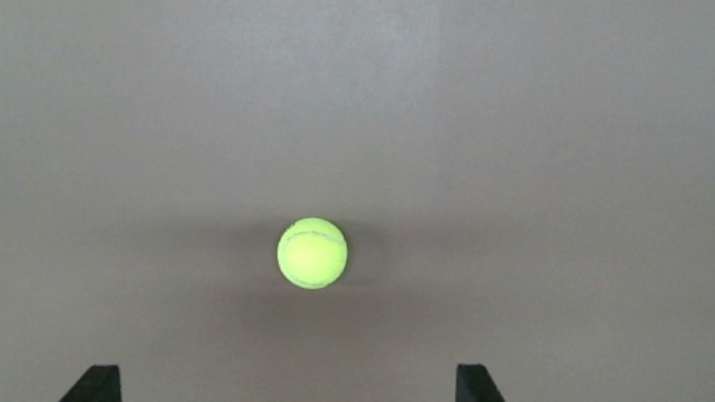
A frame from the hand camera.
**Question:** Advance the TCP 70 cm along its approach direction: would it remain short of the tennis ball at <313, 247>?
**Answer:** No.

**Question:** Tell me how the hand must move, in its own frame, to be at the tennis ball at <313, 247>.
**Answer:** 0.1 cm left, 4.1 cm down, 32.8 cm forward.

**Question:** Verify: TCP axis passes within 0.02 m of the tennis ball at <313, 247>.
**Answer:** No.

